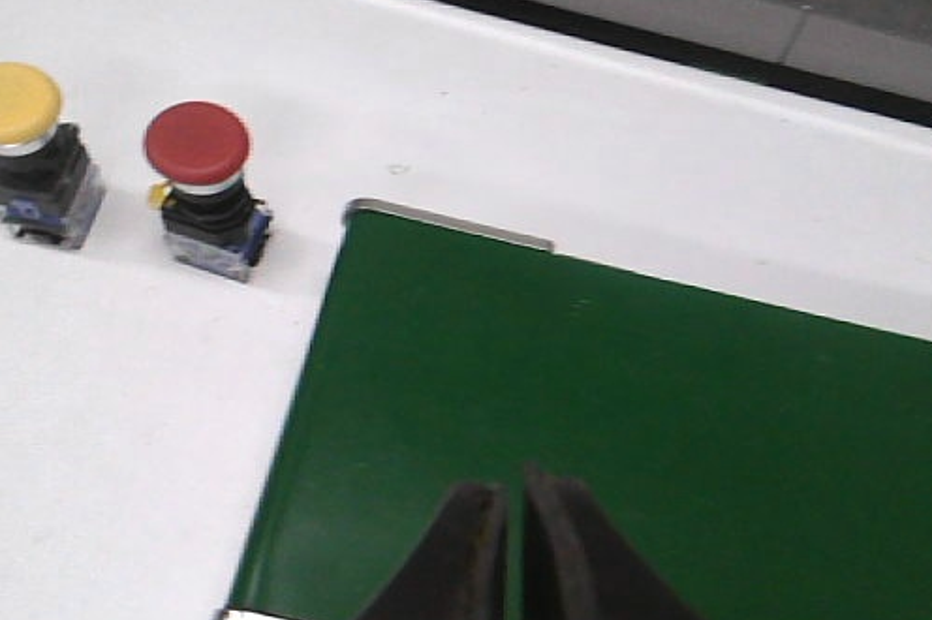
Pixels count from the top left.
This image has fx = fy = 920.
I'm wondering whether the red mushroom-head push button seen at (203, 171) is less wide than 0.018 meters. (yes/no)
No
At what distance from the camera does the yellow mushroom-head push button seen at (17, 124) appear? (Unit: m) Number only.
0.335
